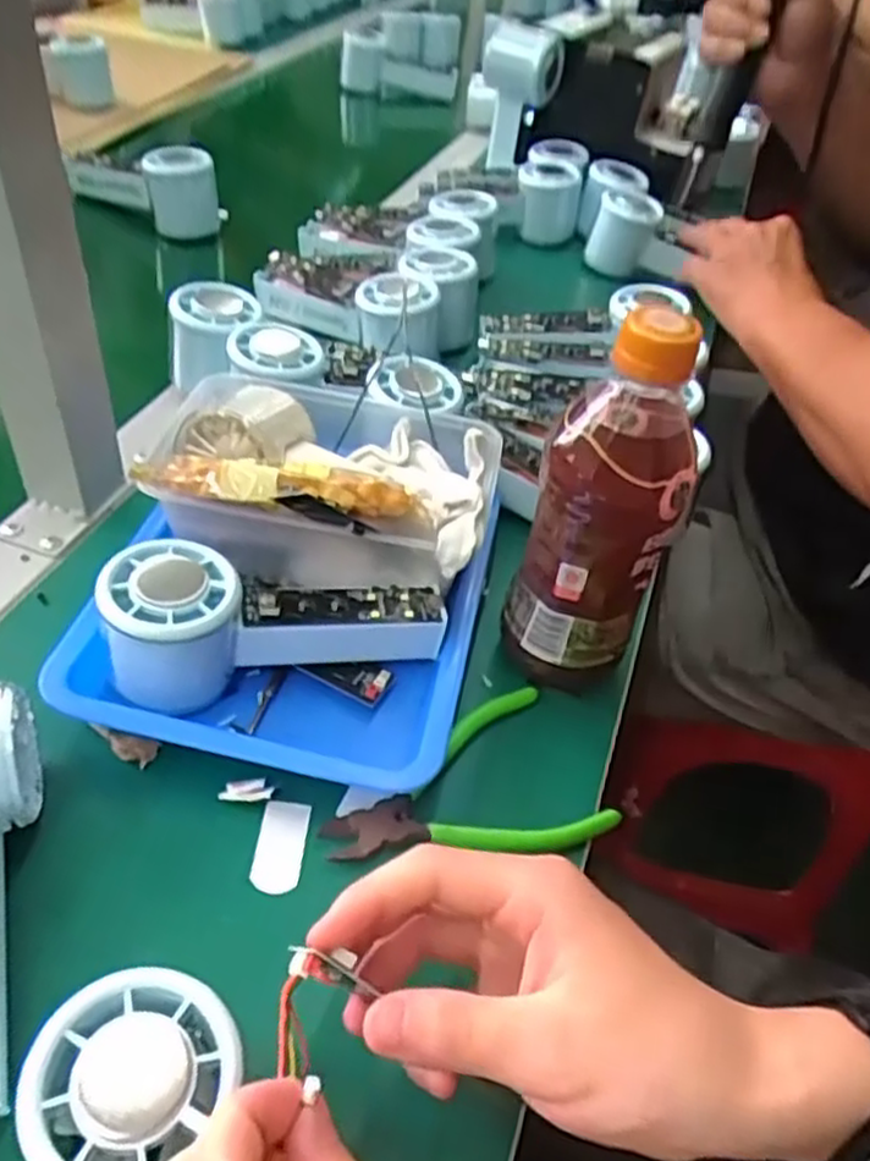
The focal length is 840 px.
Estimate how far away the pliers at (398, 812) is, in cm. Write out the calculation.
Opposite edges: (323, 837), (537, 692)
True size parallel to the image plane ≈ 11.1 cm
Size in the image = sqrt((537 - 323)^2 + (837 - 692)^2) = 258 px
Depth = focal length * true size / size in the image = 840 * 11.1 / 258 = 36.1 cm
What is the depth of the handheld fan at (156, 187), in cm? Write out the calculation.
Opposite edges: (69, 186), (215, 172)
True size parallel to the image plane ≈ 13.0 cm
Size in the image = sqrt((215 - 69)^2 + (186 - 172)^2) = 147 px
Depth = focal length * true size / size in the image = 840 * 13.0 / 147 = 74.3 cm
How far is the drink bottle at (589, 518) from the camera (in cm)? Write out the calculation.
Opposite edges: (661, 305), (561, 687)
True size parallel to the image plane ≈ 16.8 cm
Size in the image = sqrt((661 - 561)^2 + (687 - 305)^2) = 395 px
Depth = focal length * true size / size in the image = 840 * 16.8 / 395 = 35.7 cm
